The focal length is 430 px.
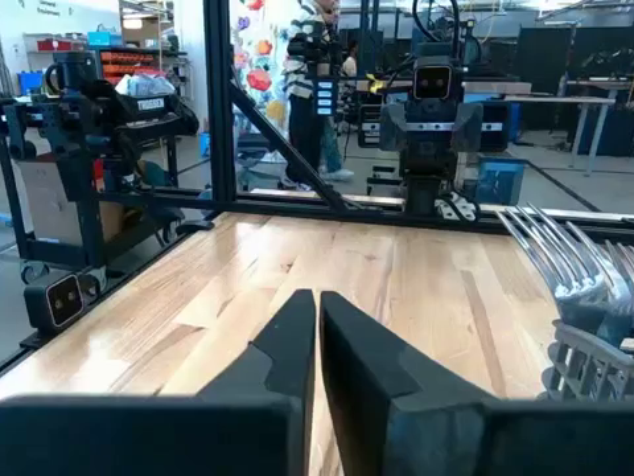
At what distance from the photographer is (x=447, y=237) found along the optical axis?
0.70 m

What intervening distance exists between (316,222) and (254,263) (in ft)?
0.66

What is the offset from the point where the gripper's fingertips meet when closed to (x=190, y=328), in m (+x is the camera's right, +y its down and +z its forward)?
(-0.127, 0.073, 0.312)

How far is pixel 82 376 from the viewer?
0.34m

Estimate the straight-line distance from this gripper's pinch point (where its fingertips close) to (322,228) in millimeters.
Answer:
614

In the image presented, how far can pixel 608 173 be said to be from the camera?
14.015 ft

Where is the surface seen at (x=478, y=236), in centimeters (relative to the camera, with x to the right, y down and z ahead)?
(25.6, -0.3, 70.8)

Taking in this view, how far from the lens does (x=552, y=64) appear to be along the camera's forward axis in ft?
15.08

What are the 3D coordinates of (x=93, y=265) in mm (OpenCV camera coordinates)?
(-1014, 123, 1856)

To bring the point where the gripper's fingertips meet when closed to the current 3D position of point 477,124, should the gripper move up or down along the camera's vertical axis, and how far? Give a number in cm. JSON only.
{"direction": "up", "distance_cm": 16.0}

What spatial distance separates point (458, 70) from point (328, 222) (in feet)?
1.03

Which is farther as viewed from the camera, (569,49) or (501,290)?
(569,49)

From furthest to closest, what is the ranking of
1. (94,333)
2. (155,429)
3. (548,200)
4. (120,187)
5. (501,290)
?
(548,200) > (120,187) > (501,290) > (94,333) > (155,429)

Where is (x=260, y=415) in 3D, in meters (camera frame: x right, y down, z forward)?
(-0.005, 0.014, 0.034)

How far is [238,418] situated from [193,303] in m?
0.46

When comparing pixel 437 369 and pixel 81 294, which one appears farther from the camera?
pixel 81 294

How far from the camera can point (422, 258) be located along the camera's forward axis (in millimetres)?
615

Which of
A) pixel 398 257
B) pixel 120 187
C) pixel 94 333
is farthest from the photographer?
pixel 120 187

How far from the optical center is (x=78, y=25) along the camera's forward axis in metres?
4.42

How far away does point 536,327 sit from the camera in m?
0.46

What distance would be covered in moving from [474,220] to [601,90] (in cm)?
491.7

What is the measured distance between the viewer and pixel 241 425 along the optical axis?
1.33 inches

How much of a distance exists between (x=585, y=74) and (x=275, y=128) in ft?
16.36

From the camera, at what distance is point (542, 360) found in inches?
15.99

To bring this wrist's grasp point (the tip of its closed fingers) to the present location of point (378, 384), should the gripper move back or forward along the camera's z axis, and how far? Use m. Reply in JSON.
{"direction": "back", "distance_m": 0.046}

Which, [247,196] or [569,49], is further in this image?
[569,49]

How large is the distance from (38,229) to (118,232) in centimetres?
35.2
